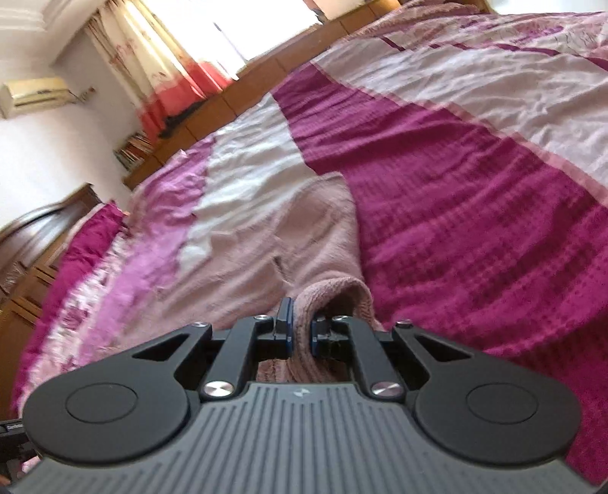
Please compute the straight-line distance between pixel 314,28 and pixel 410,148. Use feet. 7.5 ft
whether pixel 184,102 is farther from the viewer than pixel 67,199
(yes/no) Yes
What is the depth value of pixel 77,123? Use feet. 6.1 ft
Next, the distance between pixel 125,200 and pixel 67,199. Use feet. 2.4 ft
Would you say pixel 410,148 is behind pixel 314,28, depth-wise, from the camera's view? (yes/no) No
More than 20 ft between the camera and pixel 125,200? (yes/no) No
